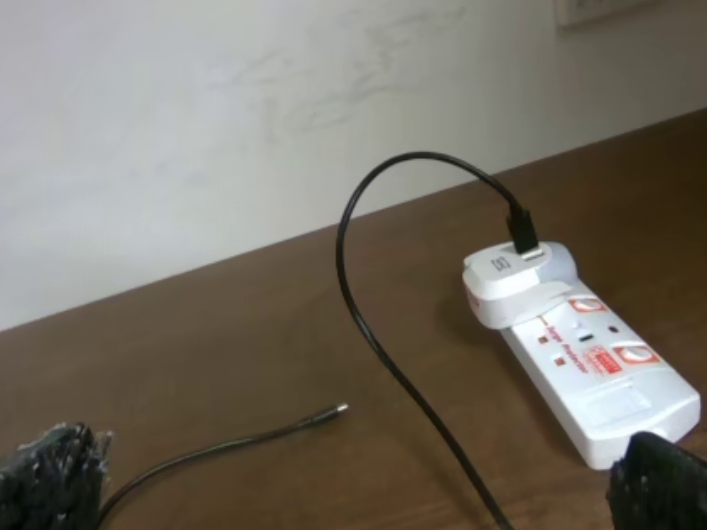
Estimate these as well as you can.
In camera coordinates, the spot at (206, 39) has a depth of 21 inches.
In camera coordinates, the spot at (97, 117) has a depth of 22 inches.
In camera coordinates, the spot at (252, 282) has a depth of 22 inches.
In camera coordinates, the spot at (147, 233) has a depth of 24 inches.
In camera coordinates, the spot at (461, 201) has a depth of 23 inches.
